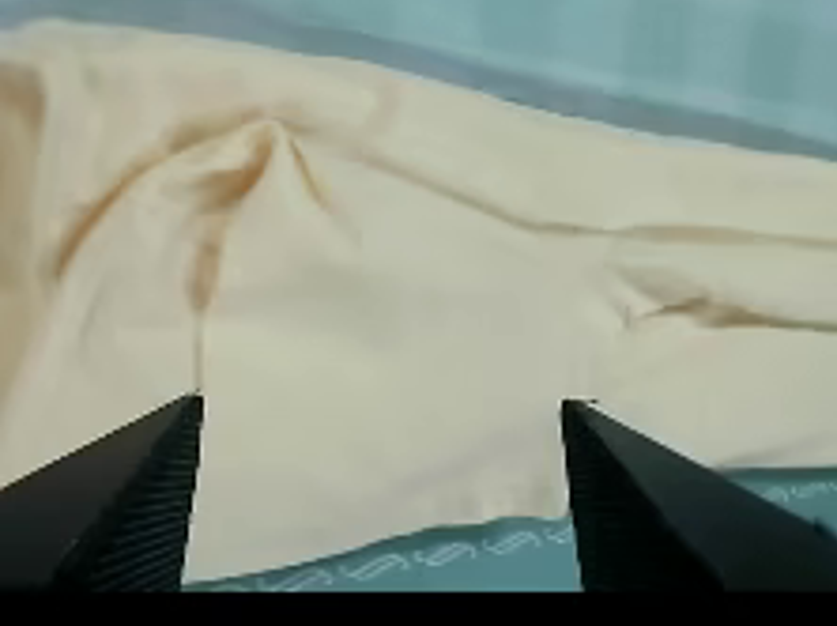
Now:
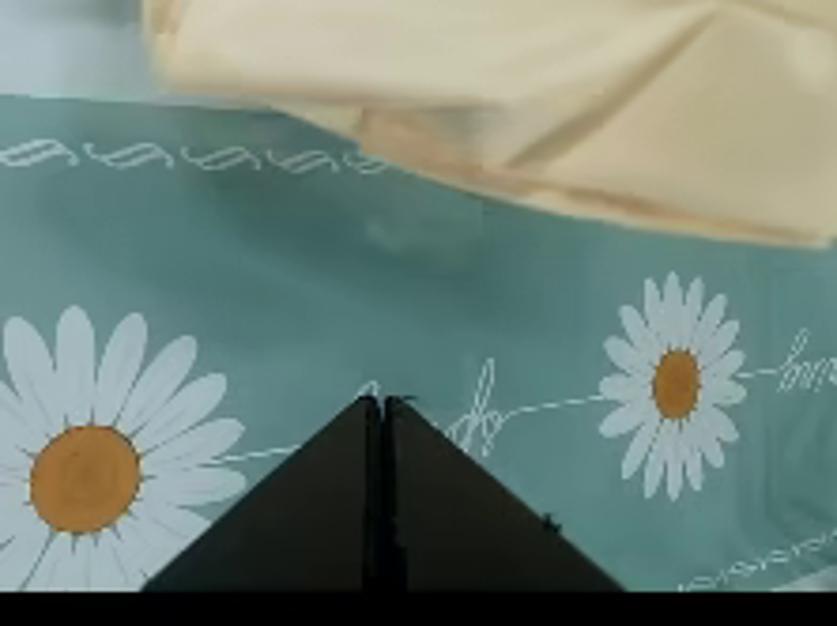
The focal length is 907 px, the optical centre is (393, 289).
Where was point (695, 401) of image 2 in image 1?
out of view
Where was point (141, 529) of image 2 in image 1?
out of view
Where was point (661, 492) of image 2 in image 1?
out of view
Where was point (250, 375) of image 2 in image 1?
out of view
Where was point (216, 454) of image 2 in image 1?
out of view
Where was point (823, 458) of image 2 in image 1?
out of view
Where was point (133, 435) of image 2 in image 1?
out of view
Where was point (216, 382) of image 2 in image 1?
out of view
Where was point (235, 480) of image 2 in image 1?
out of view
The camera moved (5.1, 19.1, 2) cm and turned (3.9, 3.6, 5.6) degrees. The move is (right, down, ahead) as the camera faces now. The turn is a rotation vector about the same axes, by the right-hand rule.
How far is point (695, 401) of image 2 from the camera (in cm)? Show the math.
Match in image 1: out of view, so can't triangulate
Estimated depth ≈ 49.1 cm
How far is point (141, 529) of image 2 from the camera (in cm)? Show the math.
Match in image 1: out of view, so can't triangulate
Estimated depth ≈ 32.0 cm
